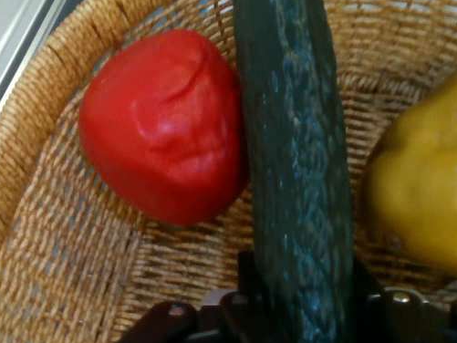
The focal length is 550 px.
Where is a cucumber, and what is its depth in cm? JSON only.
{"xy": [285, 59], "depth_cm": 14.9}
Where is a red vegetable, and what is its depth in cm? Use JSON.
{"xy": [162, 128], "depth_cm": 20.0}
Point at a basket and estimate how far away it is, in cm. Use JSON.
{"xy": [45, 268], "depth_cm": 22.9}
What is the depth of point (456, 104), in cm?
19.4
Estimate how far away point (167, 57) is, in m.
0.21
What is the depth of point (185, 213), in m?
0.22
